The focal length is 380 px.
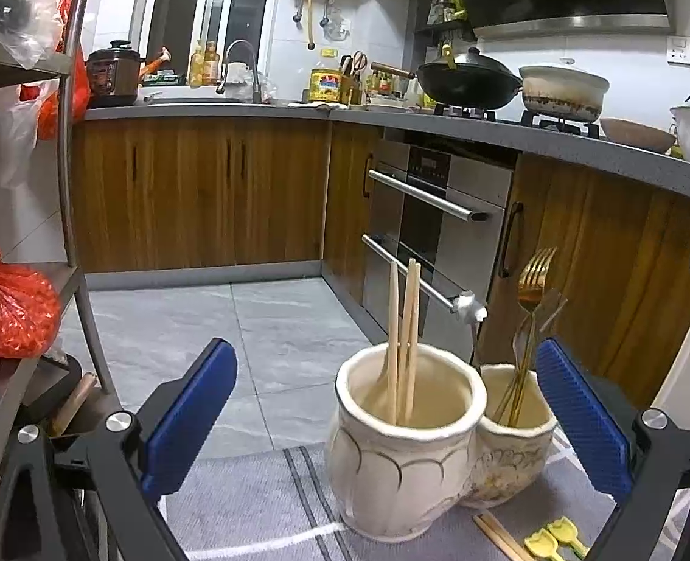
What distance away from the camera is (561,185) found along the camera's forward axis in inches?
20.85

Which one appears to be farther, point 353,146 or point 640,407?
point 353,146

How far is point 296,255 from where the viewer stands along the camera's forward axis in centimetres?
173.8

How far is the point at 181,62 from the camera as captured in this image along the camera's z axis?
5.595ft

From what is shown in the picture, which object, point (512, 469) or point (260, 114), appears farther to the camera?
point (260, 114)

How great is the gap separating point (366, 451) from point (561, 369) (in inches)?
4.94

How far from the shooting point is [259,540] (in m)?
0.22

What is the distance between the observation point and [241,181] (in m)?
1.49

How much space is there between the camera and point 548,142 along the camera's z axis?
0.51m

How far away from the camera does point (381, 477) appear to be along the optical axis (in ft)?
0.60

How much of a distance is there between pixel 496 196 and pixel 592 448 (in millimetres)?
690

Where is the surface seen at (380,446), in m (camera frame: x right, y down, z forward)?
(0.017, 0.087, 0.181)

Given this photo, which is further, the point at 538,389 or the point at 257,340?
the point at 257,340

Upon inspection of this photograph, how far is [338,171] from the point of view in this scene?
4.856 feet

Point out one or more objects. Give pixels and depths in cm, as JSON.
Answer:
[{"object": "gold fork", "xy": [533, 284], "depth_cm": 27.0}, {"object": "shorter holder", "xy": [516, 439], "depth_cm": 20.9}, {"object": "taller holder", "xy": [402, 442], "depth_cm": 17.2}, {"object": "grey striped mat", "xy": [265, 516], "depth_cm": 24.0}, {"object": "small yellow utensils", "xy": [555, 540], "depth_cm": 20.6}]

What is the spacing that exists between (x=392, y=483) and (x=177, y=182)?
149.3 centimetres

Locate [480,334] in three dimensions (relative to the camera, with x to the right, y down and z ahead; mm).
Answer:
(292, 124, 776)

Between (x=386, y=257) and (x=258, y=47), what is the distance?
5.257 ft
